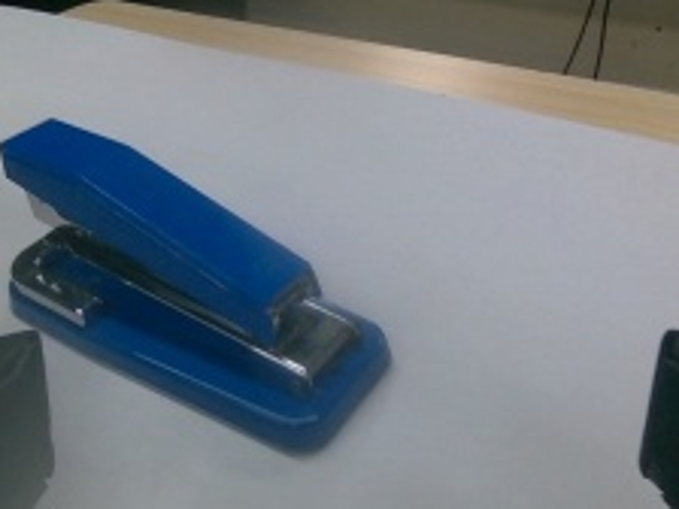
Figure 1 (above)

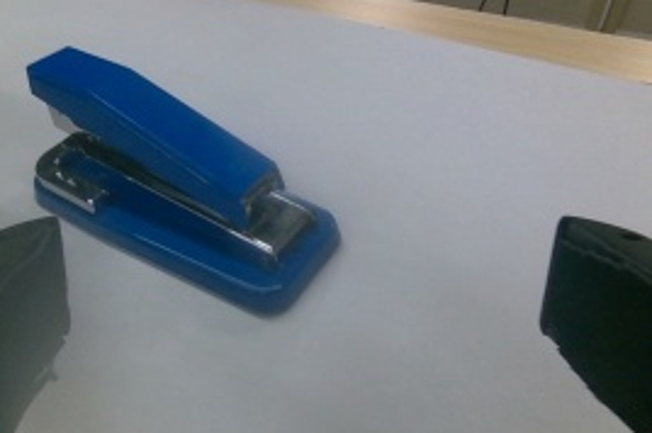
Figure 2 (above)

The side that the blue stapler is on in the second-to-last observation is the left.
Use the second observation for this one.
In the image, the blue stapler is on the left.
